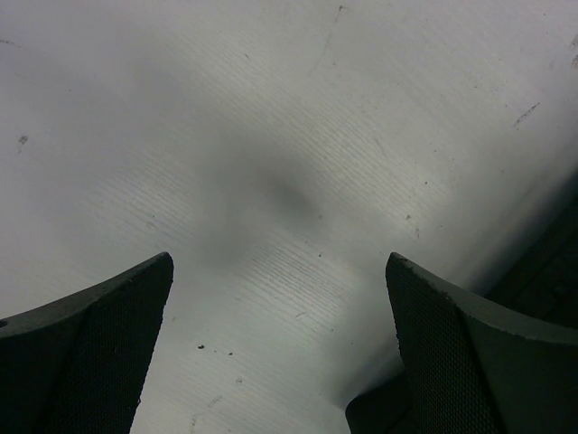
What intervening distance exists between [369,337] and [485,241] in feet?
0.318

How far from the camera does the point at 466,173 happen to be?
8.34 inches

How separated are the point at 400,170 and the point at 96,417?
182 millimetres

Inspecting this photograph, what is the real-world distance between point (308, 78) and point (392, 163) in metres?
0.068

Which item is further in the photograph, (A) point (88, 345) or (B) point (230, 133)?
(B) point (230, 133)

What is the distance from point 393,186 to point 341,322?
0.303 feet

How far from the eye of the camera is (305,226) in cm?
21.0

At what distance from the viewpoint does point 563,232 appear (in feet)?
0.607

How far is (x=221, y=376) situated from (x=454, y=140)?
8.18 inches

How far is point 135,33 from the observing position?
0.582 feet

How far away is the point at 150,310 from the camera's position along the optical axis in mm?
130

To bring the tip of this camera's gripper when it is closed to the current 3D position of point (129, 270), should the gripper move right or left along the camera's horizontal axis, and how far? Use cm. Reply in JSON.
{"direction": "left", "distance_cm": 5.1}

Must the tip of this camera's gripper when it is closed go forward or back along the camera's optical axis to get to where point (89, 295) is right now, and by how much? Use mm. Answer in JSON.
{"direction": "back", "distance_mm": 46}

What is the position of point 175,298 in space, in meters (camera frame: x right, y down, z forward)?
(-0.073, 0.048, 0.214)

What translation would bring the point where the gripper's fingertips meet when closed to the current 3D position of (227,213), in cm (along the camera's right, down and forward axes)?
(-3.1, -2.8, 5.6)

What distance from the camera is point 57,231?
198 millimetres

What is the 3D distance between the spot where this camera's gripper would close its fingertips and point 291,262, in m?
0.067

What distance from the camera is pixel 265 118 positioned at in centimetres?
19.3

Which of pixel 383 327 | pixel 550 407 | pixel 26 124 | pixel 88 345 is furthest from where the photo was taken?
pixel 383 327

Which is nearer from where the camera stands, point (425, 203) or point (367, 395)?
point (425, 203)

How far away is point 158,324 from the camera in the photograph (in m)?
0.139

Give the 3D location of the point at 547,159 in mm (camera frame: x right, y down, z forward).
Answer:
(156, -37, 215)

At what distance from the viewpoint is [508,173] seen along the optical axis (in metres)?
0.214

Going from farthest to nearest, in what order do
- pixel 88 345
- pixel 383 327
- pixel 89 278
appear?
pixel 383 327 → pixel 89 278 → pixel 88 345

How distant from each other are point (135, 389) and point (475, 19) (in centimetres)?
23.9

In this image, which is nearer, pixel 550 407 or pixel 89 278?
pixel 550 407

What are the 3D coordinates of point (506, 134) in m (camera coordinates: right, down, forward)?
(0.126, -0.051, 0.208)
